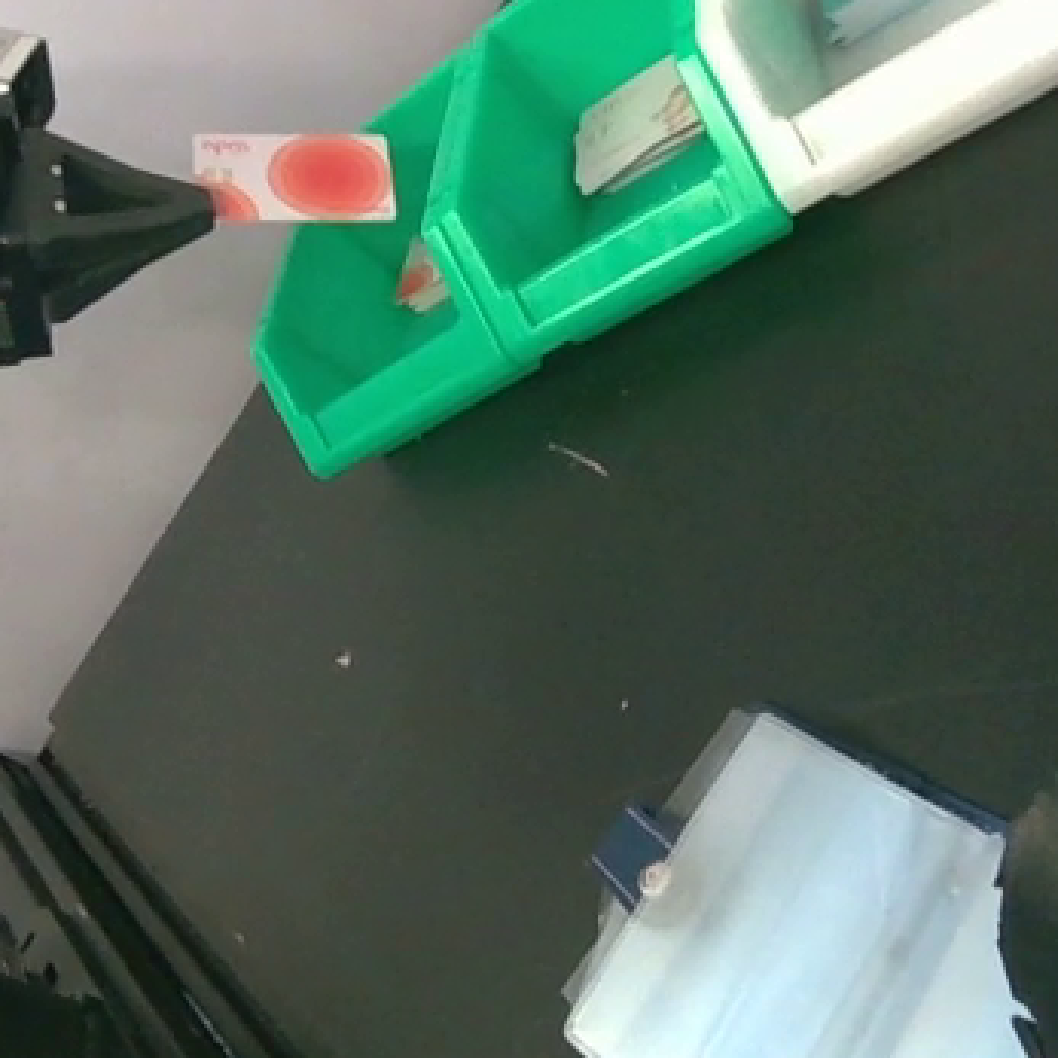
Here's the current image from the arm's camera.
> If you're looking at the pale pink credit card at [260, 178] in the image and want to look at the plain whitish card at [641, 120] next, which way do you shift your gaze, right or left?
Right.
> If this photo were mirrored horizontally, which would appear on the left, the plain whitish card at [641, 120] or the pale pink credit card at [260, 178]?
The plain whitish card.
